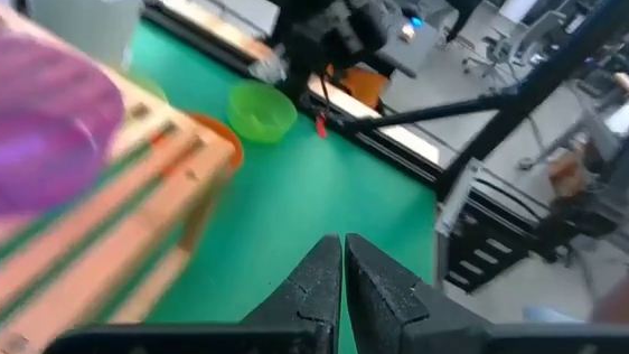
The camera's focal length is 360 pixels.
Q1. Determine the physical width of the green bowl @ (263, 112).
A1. 0.122 metres

